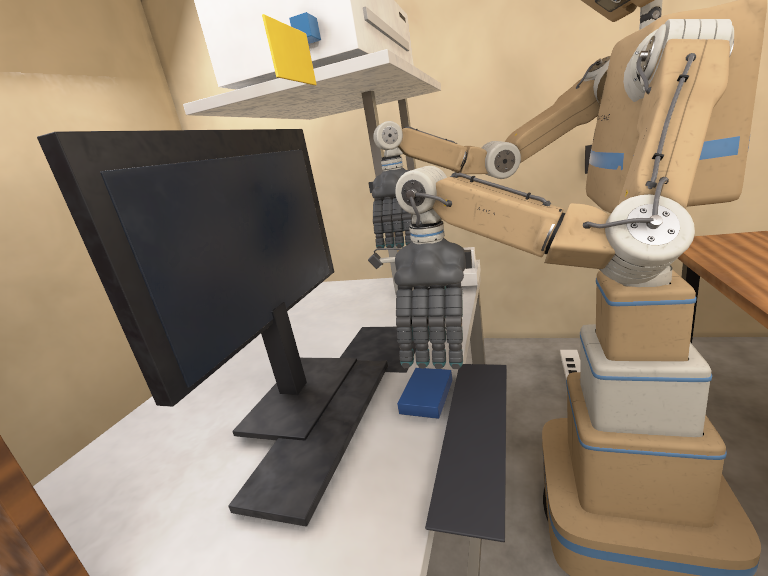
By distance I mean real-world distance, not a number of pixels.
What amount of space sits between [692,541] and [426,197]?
1178 mm

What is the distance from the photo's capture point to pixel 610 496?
3.551ft

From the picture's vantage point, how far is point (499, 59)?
1.958 meters

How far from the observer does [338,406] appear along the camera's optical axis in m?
0.854

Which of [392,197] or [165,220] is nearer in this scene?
[165,220]

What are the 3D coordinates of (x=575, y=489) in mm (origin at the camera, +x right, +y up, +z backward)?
(605, -637, -1205)

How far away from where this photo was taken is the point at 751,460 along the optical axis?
1413mm

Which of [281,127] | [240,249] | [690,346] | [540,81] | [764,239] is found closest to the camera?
[240,249]

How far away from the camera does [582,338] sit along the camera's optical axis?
1.165 meters

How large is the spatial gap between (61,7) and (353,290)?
213.1cm

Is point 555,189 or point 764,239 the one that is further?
point 555,189

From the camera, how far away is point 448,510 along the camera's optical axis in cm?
56.6

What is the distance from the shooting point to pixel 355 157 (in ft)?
7.759

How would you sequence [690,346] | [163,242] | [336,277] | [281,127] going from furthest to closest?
[336,277], [281,127], [690,346], [163,242]

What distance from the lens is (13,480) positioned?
0.435 metres

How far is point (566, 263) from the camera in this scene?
0.565m

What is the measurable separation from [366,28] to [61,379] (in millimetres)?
2101

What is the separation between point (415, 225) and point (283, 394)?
21.42 inches

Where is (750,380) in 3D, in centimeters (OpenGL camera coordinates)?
(172.4, -43.5, -179.4)

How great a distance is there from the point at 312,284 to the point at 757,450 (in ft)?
5.838

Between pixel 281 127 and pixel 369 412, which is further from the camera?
pixel 281 127

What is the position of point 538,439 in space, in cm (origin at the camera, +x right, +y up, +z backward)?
(67.9, -66.6, -167.5)

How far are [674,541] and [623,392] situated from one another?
43.0cm
